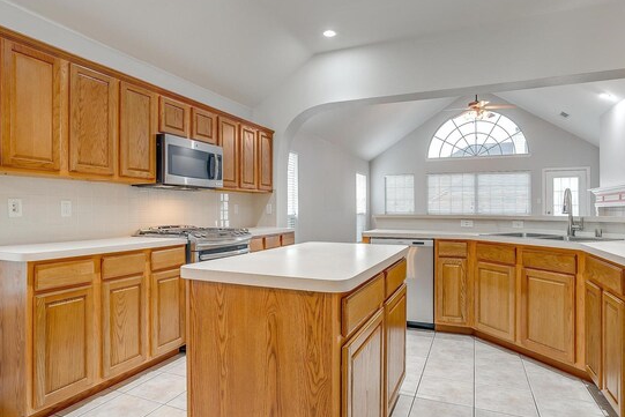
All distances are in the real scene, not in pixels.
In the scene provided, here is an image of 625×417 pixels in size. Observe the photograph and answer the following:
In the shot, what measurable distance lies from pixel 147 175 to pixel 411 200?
309 inches

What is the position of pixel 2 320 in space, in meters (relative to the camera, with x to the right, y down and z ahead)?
(-1.60, 0.58, 1.99)

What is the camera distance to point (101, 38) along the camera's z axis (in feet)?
9.61

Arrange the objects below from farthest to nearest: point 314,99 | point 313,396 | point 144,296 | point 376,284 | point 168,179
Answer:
point 314,99, point 168,179, point 144,296, point 376,284, point 313,396

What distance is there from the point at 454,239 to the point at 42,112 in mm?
3149

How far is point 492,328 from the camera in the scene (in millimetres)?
3131

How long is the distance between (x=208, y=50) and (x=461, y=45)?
2.35m

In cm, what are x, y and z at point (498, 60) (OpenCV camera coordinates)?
(167, -133, 347)

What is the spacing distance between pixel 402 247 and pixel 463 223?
1.91 metres

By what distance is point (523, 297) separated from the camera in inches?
113

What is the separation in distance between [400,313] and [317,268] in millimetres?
834

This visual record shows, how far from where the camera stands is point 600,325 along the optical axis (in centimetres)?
217

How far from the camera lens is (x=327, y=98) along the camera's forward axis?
4.19 m

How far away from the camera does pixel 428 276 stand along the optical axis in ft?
11.4

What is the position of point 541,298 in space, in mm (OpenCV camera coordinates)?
(1636, 645, 2744)

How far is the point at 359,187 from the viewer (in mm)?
9425

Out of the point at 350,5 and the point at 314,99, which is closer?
the point at 350,5

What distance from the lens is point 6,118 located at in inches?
82.3

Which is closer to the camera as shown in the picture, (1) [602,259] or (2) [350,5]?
(1) [602,259]

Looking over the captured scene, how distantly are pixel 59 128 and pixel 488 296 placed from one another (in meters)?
3.33

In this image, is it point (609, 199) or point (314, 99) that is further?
point (609, 199)

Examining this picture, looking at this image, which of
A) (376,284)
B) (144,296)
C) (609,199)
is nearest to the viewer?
(376,284)

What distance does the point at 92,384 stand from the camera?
2.24 m
